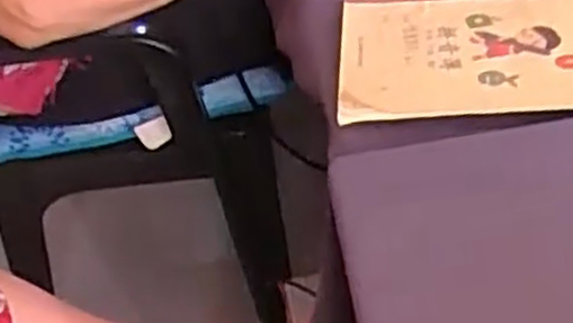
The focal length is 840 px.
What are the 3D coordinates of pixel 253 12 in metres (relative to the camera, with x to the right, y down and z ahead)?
(-0.033, -0.151, 0.853)

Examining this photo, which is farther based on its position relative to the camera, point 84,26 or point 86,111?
point 86,111

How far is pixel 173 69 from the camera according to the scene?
2.645ft

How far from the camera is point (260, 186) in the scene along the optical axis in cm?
90.9

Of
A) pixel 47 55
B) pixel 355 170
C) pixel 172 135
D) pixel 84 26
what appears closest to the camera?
pixel 355 170

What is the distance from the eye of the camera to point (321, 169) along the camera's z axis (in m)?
0.97

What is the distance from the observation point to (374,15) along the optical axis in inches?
25.93

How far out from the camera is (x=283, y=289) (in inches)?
36.63

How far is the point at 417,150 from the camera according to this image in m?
0.53

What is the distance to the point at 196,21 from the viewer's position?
0.88 m

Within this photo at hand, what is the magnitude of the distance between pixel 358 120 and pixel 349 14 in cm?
12.1

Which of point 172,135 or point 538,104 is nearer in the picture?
point 538,104

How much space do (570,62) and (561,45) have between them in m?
0.02

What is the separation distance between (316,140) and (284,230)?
4.21 inches

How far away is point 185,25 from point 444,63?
1.169 feet

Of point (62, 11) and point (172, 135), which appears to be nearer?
point (62, 11)

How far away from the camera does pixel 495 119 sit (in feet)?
1.82

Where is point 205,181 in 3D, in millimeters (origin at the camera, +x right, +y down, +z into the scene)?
(-88, 22, 921)

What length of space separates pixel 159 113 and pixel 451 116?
416 mm

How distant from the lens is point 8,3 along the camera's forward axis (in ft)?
2.19

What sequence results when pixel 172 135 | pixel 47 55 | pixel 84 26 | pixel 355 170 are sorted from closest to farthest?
1. pixel 355 170
2. pixel 84 26
3. pixel 47 55
4. pixel 172 135

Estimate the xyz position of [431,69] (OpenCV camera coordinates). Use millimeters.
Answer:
(106, -67, 608)

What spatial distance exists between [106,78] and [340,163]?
16.43 inches
